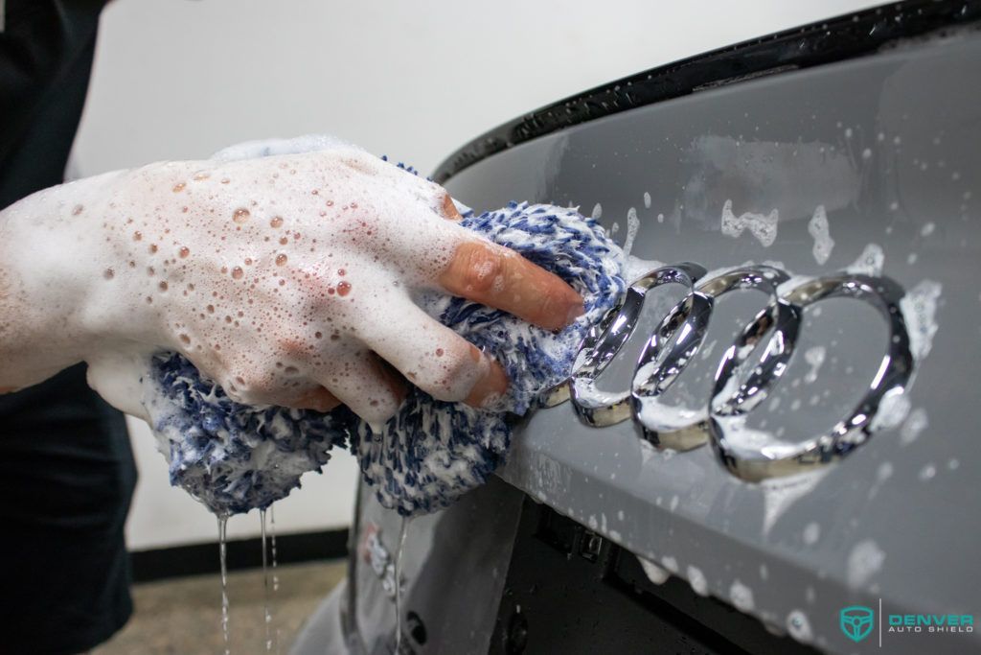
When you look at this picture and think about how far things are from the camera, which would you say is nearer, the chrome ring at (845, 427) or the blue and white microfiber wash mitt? The chrome ring is the nearer one.
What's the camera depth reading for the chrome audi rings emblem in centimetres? Depth: 30.9 cm.
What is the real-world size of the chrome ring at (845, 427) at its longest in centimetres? About 6.9 cm, I think.
